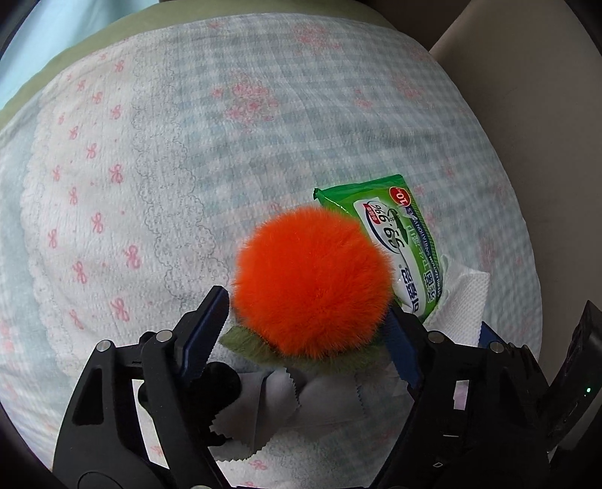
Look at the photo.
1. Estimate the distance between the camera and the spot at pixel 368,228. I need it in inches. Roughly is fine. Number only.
5
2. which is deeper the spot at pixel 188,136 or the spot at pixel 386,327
spot at pixel 188,136
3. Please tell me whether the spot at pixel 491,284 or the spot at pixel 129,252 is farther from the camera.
spot at pixel 491,284
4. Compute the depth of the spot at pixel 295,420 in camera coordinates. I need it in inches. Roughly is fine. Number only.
5
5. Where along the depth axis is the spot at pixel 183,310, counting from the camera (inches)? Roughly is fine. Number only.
5
